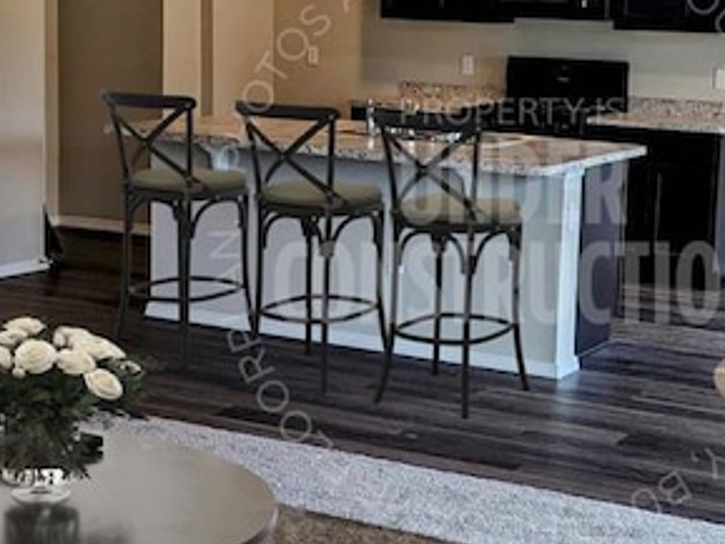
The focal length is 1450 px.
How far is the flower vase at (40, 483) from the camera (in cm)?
308.0
